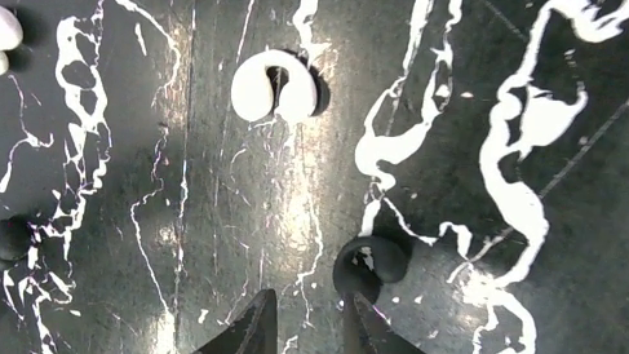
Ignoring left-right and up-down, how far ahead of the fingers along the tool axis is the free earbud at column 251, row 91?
I'd say 2.4 inches.

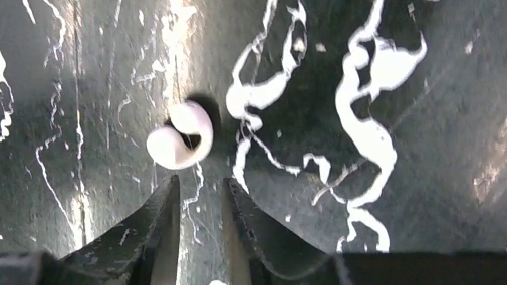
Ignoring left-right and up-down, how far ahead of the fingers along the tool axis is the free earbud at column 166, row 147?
I'd say 0.7 inches.

